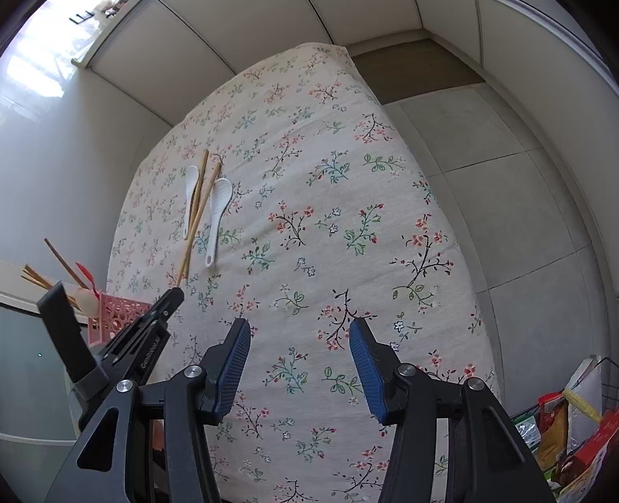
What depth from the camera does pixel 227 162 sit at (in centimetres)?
35.4

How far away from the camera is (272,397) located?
0.214 m

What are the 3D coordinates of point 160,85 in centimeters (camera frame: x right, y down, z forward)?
(-60.5, -70.2, 68.8)

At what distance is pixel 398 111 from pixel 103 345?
0.890m

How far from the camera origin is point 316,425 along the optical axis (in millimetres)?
188

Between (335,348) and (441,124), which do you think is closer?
(335,348)

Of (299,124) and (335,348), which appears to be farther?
(299,124)

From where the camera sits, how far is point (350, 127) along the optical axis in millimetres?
269

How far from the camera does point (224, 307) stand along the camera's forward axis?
26.9 centimetres

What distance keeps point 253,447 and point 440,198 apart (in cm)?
59.7

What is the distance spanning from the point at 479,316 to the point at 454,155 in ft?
1.711

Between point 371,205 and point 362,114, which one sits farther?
point 362,114

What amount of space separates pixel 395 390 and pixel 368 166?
0.730 feet

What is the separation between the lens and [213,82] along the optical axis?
2.513 ft

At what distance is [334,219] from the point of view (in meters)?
0.242

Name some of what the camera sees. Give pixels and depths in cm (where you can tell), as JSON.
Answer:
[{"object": "pink basket", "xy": [118, 311], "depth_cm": 26.7}, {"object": "tiled floor", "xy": [506, 192]}]

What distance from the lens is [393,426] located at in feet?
0.528

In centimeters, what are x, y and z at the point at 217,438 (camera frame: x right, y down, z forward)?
(-11.4, 23.4, 22.2)
